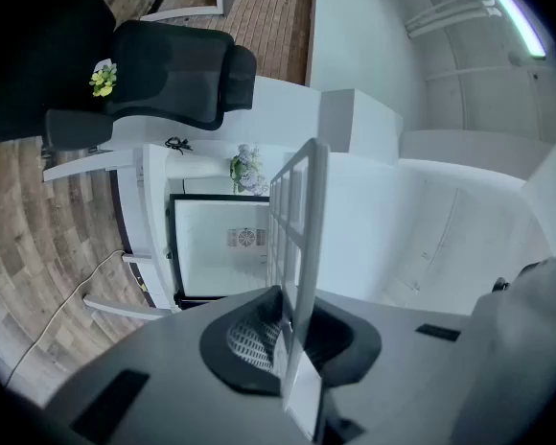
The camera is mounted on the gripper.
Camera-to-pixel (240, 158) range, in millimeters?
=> 418 mm
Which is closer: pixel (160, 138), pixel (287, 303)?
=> pixel (287, 303)
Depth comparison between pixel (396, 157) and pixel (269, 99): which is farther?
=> pixel (396, 157)
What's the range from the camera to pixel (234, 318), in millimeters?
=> 66 mm
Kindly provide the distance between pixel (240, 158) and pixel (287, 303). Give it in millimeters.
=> 430 mm
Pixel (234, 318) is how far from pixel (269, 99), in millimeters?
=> 891 mm
